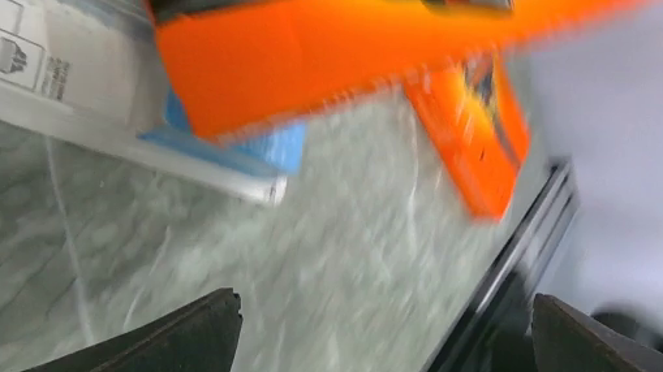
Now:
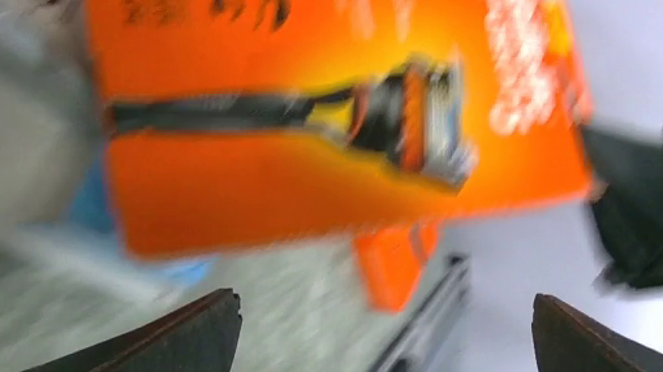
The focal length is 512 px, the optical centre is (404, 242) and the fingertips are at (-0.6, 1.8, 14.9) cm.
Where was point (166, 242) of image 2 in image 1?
[228, 122]
